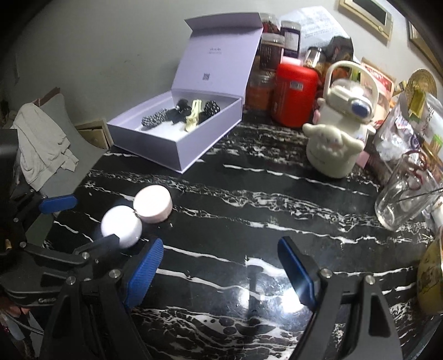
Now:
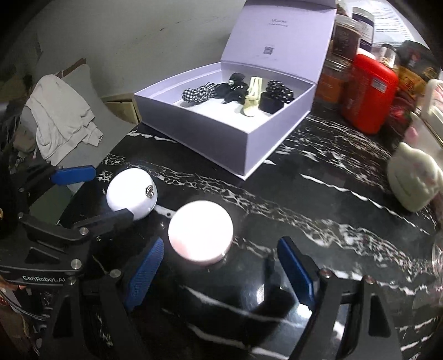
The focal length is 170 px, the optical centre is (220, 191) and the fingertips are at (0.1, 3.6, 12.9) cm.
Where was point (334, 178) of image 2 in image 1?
[252, 163]
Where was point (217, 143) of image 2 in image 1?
[162, 152]
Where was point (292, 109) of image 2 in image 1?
[216, 121]
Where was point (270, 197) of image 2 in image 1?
[199, 181]
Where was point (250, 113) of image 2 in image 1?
[190, 129]
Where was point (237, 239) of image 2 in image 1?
[176, 207]
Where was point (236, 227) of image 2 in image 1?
[175, 200]
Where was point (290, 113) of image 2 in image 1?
[215, 124]
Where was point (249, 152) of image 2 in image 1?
[180, 154]
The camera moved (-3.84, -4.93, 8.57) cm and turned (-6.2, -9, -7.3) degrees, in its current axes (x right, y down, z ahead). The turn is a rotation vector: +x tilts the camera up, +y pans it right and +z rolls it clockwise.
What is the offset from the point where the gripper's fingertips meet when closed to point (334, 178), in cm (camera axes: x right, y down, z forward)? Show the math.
Same point in image 1: (252, 163)
Lens distortion: too large to triangulate
Estimated depth: about 17.5 cm
Right of the camera: about 14.0 cm
Down from the camera: about -1.6 cm
Offset = (right, down, depth) - fingertips = (14.0, -1.6, 17.5) - (0.1, 3.6, 12.9) = (13.9, -5.2, 4.6) cm
Between the fingers? no
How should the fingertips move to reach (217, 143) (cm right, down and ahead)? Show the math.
Same point in image 1: (162, 152)
Lens distortion: too large to triangulate
Estimated depth: about 17.3 cm
Right of the camera = (x - centre x) * depth / focal length = (217 - 220) * 17.3 / 170 = -0.3 cm
Down from the camera = (y - centre y) * depth / focal length = (143 - 191) * 17.3 / 170 = -4.9 cm
Offset = (right, down, depth) - fingertips = (-0.3, -4.9, 17.3) - (0.1, 3.6, 12.9) = (-0.4, -8.5, 4.4) cm
Between the fingers? no
